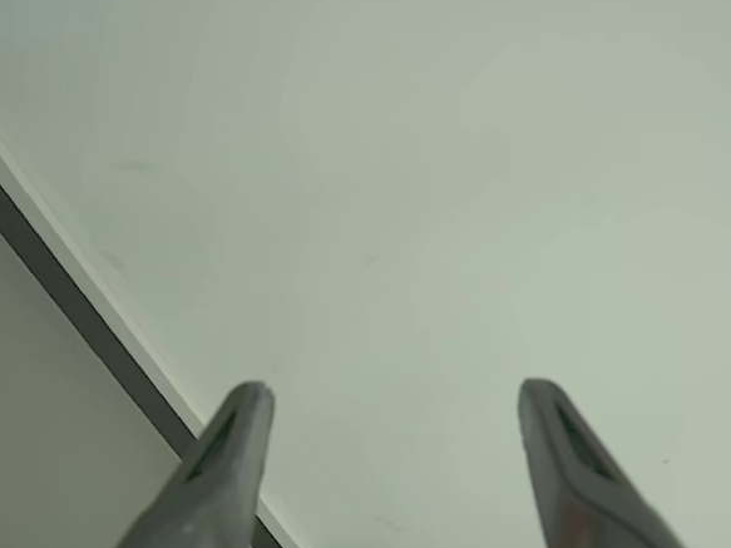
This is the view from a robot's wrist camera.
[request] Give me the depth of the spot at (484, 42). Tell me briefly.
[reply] The spot at (484, 42) lies at roughly 60.0 cm from the camera.
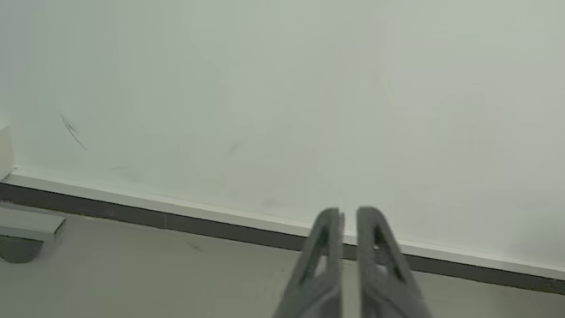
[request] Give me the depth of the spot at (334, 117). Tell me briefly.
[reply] The spot at (334, 117) lies at roughly 68.7 cm from the camera.
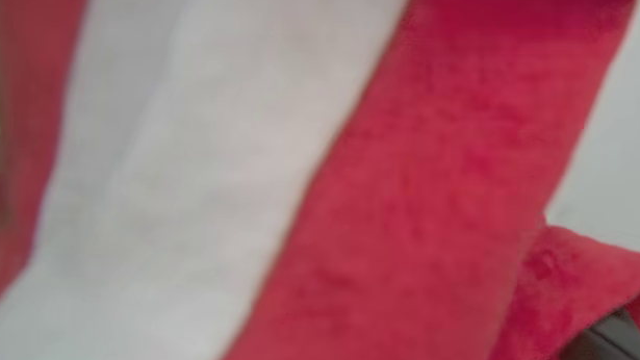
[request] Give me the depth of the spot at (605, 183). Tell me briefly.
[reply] The spot at (605, 183) lies at roughly 64.8 cm from the camera.
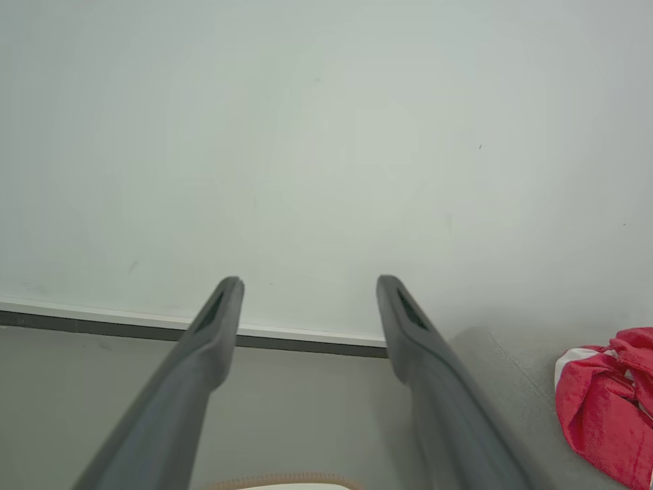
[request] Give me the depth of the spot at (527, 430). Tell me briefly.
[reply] The spot at (527, 430) lies at roughly 47.8 cm from the camera.
